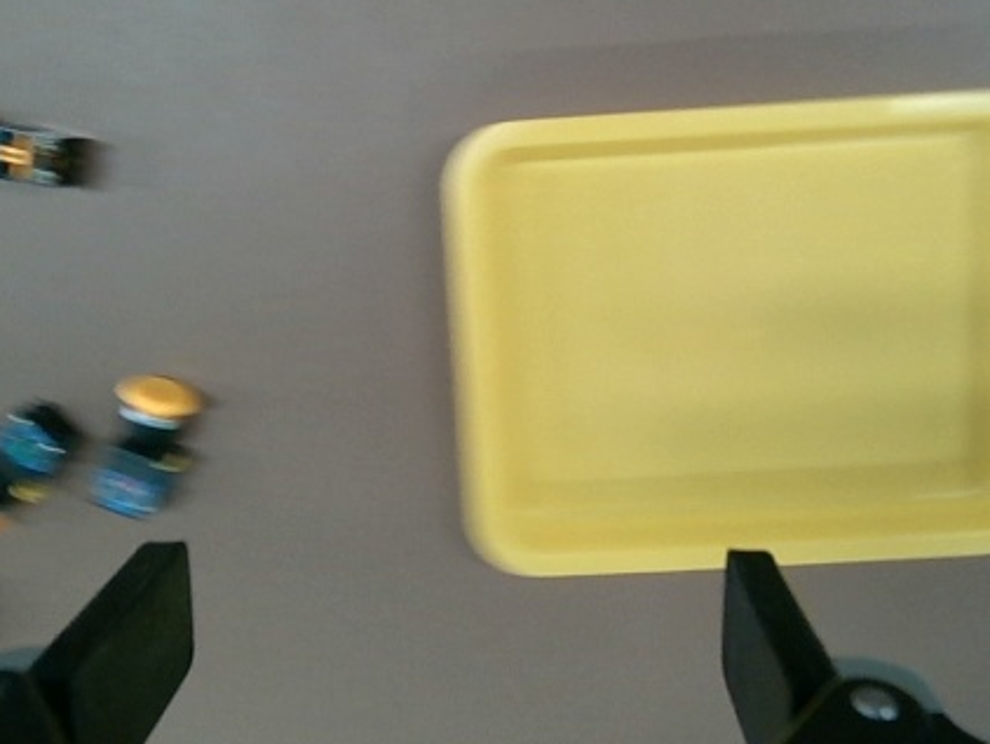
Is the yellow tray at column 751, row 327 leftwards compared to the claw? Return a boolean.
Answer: False
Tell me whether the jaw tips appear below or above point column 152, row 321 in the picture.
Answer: Below
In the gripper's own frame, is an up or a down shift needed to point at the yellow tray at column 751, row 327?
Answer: down
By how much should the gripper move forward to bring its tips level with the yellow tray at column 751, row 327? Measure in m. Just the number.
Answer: 0.367
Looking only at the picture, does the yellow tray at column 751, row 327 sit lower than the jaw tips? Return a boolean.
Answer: False
